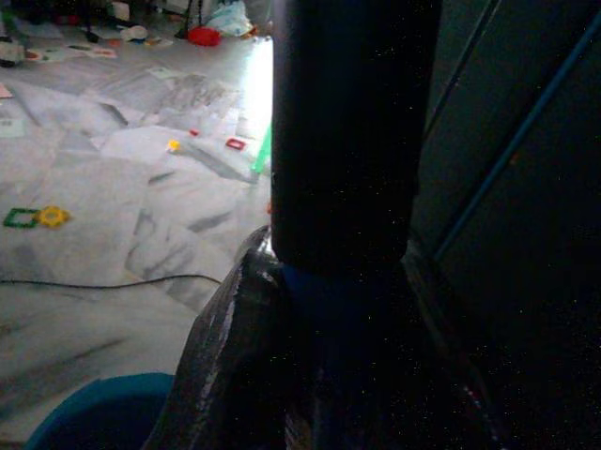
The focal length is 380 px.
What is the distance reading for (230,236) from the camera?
1.194 m

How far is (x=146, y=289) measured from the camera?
3.193ft

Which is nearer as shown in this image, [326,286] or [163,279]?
[326,286]

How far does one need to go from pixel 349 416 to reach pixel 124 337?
933mm

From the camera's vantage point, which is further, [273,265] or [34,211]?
[34,211]

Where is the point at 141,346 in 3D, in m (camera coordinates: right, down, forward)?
(-0.361, 0.285, 0.866)

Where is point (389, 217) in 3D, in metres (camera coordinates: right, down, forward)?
(0.014, 0.000, 0.060)

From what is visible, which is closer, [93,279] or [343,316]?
[343,316]

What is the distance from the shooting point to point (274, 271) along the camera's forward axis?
2.67 inches

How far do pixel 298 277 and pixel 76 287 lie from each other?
3.406 feet

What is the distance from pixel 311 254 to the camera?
0.062m

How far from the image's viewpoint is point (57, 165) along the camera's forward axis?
1265 millimetres

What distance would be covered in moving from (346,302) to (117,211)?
1236 mm

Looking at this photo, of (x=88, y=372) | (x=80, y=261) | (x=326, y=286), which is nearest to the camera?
(x=326, y=286)

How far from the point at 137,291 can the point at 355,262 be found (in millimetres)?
1009

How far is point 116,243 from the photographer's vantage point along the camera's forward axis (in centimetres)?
106.7

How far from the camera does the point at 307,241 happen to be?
2.40 inches

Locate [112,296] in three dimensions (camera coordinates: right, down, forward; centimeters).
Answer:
(-46.2, 18.6, 93.6)

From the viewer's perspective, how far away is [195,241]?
3.748ft

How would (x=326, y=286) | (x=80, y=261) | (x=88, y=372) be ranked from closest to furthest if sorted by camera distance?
(x=326, y=286) → (x=88, y=372) → (x=80, y=261)

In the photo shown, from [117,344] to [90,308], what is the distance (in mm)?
118

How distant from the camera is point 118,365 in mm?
830

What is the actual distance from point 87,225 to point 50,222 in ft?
0.312
